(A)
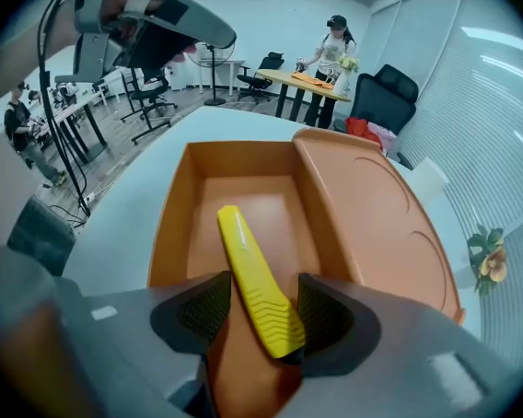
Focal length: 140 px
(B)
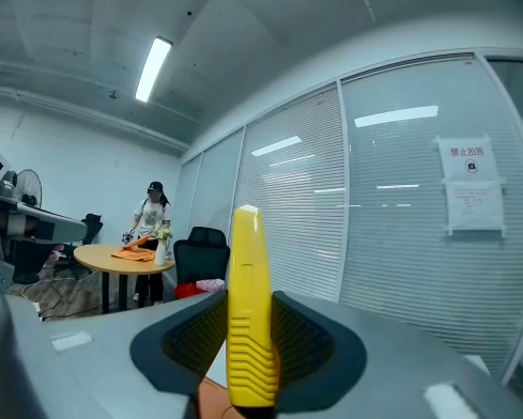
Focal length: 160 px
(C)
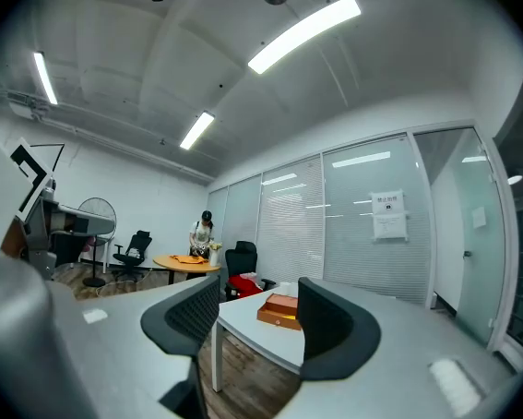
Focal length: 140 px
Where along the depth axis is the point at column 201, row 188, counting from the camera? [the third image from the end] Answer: 170 mm.
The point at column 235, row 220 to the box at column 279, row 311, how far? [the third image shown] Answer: 2079 mm.
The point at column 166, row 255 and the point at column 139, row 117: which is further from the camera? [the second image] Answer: The point at column 139, row 117.
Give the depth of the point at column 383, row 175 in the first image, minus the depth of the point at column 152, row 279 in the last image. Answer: -2186 mm.
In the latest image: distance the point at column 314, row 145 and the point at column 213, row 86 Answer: 2053 mm.
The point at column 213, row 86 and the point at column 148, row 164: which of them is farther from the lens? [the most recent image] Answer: The point at column 148, row 164.
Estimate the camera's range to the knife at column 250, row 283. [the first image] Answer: 99 mm.
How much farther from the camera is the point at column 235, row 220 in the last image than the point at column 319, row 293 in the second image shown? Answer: 1790 mm.
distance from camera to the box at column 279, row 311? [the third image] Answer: 690 mm.
